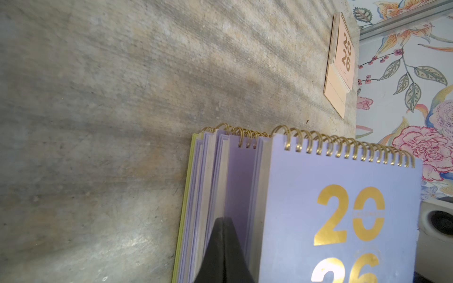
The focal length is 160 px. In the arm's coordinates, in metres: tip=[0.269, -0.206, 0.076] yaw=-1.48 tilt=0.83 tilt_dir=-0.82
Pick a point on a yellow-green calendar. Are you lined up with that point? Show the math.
Yellow-green calendar: pixel (188, 196)
Where the gripper would land if it went straight down: (194, 208)
Offset right in the picture ≈ 0.004 m
Offset up in the picture ≈ 0.004 m
Picture right, in the arm's axes = (cos(yaw), sin(yaw)) = (cos(-1.48), sin(-1.48)) = (0.091, -0.996)
Picture up, in the arm's axes = (-sin(yaw), cos(yaw)) = (0.996, 0.091)
Move = offset right * picture right + offset up * picture up = 0.004 * (0.091, -0.996) + 0.004 * (0.996, 0.091) = (0.004, -0.004) m
New position = tip + move = (0.269, -0.206) + (0.004, -0.004) = (0.273, -0.210) m
Distance to move = sqrt(0.004^2 + (-0.004)^2) = 0.006 m
Lined up (within 0.02 m)? 0.006 < 0.02, so yes
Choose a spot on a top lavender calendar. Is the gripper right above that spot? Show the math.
Top lavender calendar: pixel (342, 208)
Where the gripper would land if it went straight down: (194, 208)
Offset right in the picture ≈ 0.084 m
Offset up in the picture ≈ 0.000 m
Picture right, in the arm's axes = (cos(yaw), sin(yaw)) = (cos(-1.48), sin(-1.48)) = (0.091, -0.996)
Picture up, in the arm's axes = (-sin(yaw), cos(yaw)) = (0.996, 0.091)
Move = offset right * picture right + offset up * picture up = 0.084 * (0.091, -0.996) + 0.000 * (0.996, 0.091) = (0.008, -0.084) m
New position = tip + move = (0.269, -0.206) + (0.008, -0.084) = (0.277, -0.290) m
Distance to move = sqrt(0.008^2 + (-0.084)^2) = 0.084 m
Lined up (within 0.02 m)? 0.084 >= 0.02, so no
